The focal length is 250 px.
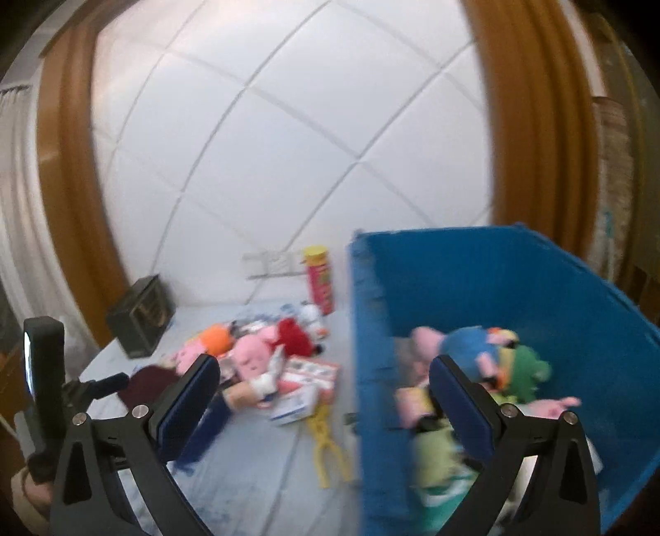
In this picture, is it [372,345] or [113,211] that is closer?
[372,345]

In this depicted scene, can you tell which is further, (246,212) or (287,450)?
(246,212)

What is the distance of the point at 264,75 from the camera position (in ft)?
1.840

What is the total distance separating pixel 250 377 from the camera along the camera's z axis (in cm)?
50.7

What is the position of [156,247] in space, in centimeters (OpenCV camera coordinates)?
(-66.7, -13.7, 84.3)

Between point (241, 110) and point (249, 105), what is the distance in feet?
0.102

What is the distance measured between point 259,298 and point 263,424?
0.524 m

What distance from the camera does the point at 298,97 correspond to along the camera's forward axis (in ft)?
1.959

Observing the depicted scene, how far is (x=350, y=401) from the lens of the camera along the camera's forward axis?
0.492 meters

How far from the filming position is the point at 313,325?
0.679 metres

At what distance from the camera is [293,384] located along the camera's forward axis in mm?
486

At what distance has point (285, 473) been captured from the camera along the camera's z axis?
0.355 metres

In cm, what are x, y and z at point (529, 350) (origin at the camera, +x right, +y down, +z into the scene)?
(38.6, 12.9, 35.2)

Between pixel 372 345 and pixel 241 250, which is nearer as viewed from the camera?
pixel 372 345

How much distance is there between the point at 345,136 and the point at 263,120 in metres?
0.251

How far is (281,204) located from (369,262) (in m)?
0.494

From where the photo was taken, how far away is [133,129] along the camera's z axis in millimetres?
619

